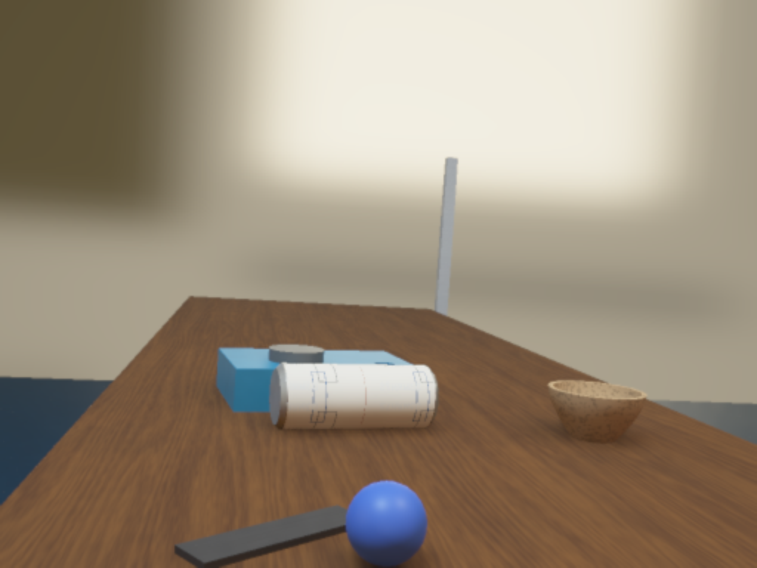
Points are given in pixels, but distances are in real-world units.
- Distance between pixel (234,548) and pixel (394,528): 8.0 cm
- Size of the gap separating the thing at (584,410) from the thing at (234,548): 27.3 cm
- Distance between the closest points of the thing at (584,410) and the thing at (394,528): 29.1 cm
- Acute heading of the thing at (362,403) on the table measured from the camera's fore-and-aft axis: 71 degrees
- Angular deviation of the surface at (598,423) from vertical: 31 degrees
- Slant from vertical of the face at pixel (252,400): 0 degrees
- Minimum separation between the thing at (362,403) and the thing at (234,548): 17.3 cm
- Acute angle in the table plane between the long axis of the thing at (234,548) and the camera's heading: 45 degrees
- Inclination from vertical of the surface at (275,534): 89 degrees
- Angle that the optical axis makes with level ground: 3 degrees
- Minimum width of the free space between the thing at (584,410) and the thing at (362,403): 9.8 cm
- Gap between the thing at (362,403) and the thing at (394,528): 22.5 cm
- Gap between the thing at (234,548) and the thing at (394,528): 2.4 cm
